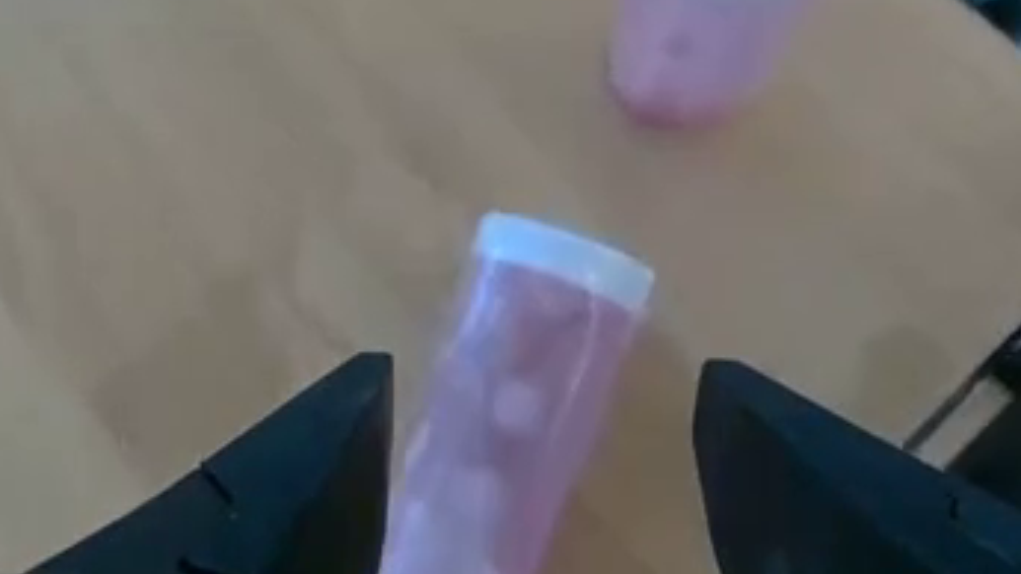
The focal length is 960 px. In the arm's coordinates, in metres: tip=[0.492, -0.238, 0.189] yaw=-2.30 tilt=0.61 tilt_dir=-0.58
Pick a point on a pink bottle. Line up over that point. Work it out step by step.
Pink bottle: at (510, 436)
Going straight down, the gripper lands at: (555, 420)
Error right in the image: about -0.006 m
Error up in the image: about -0.002 m
Image right, in the arm's axes = (cos(yaw), sin(yaw)) = (cos(-2.30), sin(-2.30)) = (-0.666, -0.746)
Image up, in the arm's axes = (-sin(yaw), cos(yaw)) = (0.746, -0.666)
Move = error right * image right + error up * image up = -0.006 * (-0.666, -0.746) + (-0.002) * (0.746, -0.666) = (0.003, 0.006) m
Target = tip + move = (0.492, -0.238) + (0.003, 0.006) = (0.495, -0.232) m
Distance to move = sqrt(0.003^2 + 0.006^2) = 0.007 m
Lined up already (within 0.02 m)? 0.007 < 0.02, so yes
